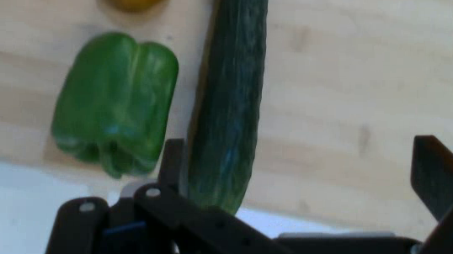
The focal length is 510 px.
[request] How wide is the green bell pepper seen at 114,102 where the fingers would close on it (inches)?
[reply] Measured across, the green bell pepper seen at 114,102 comes to 2.5in.
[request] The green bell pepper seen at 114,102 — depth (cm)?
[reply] The green bell pepper seen at 114,102 has a depth from the camera of 29.7cm.
